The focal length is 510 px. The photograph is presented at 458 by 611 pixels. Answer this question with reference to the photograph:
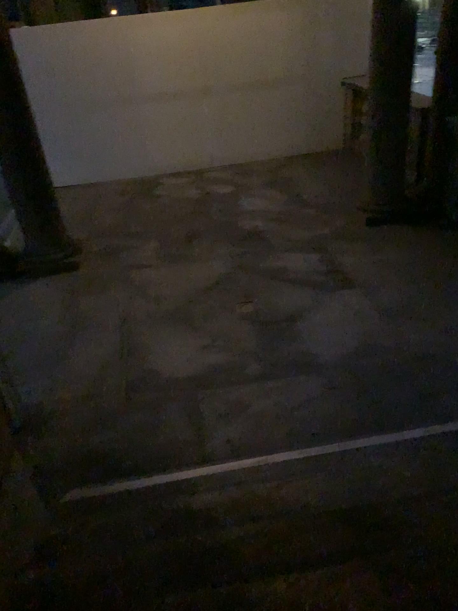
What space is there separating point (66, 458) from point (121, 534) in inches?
38.1

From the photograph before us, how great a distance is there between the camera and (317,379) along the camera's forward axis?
333 centimetres

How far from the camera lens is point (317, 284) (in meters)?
4.40

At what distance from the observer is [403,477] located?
2.20 meters

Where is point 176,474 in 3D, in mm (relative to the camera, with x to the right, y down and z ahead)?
(-252, 861, 2473)

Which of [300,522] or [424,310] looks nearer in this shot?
[300,522]

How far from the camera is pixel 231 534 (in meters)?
1.89

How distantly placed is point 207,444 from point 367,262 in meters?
2.51

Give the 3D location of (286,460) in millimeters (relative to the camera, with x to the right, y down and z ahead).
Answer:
(293, 813, 2541)

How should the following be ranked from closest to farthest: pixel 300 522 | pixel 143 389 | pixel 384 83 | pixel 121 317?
pixel 300 522 < pixel 143 389 < pixel 121 317 < pixel 384 83

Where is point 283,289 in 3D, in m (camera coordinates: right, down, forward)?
(0.48, -0.09, 4.38)

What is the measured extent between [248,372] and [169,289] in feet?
4.69

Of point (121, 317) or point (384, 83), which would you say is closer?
point (121, 317)

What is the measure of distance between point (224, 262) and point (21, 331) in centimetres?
194

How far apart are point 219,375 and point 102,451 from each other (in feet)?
3.04

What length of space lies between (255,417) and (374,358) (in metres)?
0.97

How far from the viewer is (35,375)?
11.9 feet

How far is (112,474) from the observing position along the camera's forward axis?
2.71 meters

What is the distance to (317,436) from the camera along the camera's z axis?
2.84 m

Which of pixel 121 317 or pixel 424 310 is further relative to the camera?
pixel 121 317

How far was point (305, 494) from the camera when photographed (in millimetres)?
2188

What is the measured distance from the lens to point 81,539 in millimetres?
2043

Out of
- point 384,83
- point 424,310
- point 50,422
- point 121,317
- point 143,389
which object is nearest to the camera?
point 50,422
